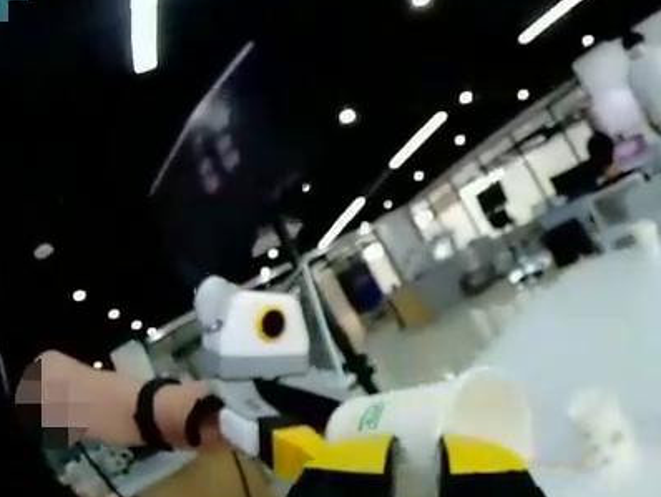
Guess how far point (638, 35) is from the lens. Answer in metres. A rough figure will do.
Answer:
1.34
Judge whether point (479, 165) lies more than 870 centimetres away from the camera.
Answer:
No.
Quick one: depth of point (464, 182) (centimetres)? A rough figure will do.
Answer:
529
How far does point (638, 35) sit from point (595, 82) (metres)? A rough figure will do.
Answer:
2.89
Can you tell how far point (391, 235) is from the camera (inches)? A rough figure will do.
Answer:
221
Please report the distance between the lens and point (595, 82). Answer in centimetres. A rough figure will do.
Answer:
352
